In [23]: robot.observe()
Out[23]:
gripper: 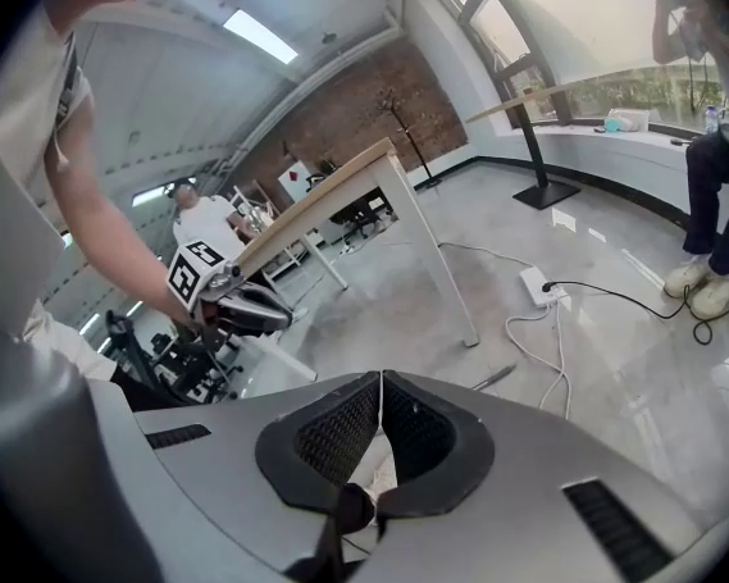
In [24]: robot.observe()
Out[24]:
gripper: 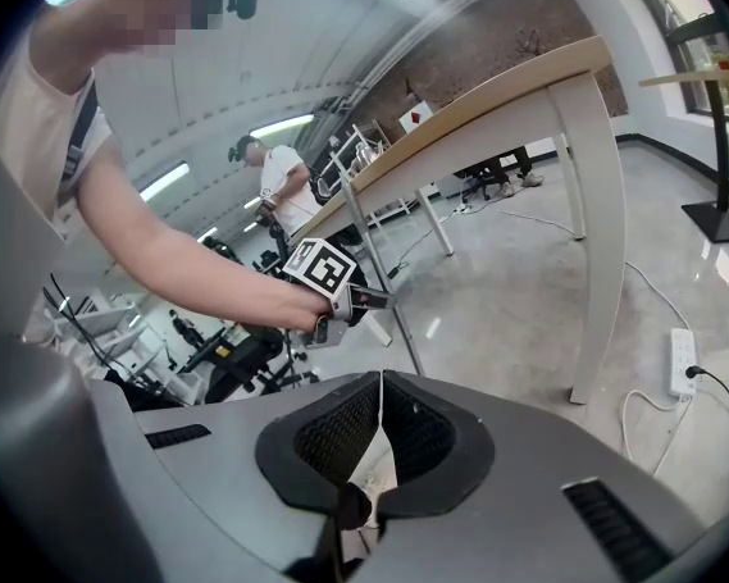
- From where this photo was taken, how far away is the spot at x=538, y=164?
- 1.64 meters
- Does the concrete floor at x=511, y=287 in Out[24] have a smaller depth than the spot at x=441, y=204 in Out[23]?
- yes
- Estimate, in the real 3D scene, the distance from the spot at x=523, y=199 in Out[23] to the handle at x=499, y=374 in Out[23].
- 1.28 meters
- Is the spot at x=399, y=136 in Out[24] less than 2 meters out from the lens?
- no
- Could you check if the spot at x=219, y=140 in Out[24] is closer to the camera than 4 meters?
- yes
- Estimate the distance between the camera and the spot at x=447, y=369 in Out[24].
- 0.71 meters
